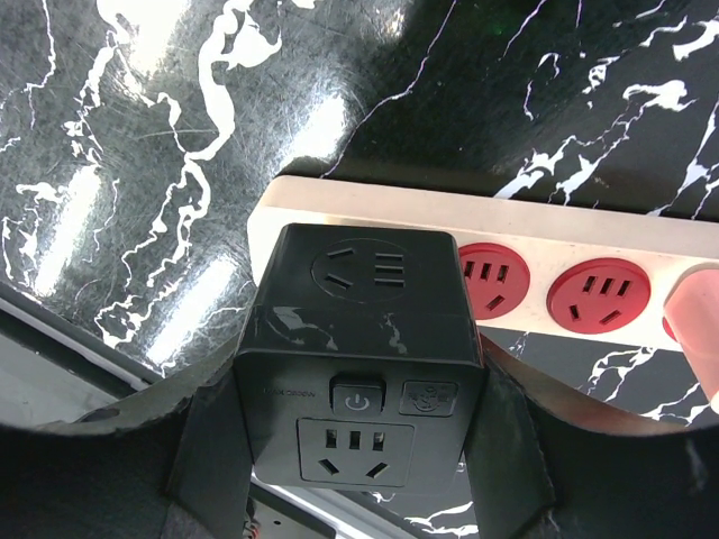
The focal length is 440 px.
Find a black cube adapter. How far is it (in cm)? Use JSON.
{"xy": [361, 375], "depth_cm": 10.1}
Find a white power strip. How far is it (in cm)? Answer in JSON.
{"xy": [555, 238], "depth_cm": 15.8}
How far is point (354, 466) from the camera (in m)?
0.118
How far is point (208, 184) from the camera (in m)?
0.197
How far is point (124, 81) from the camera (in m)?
0.177
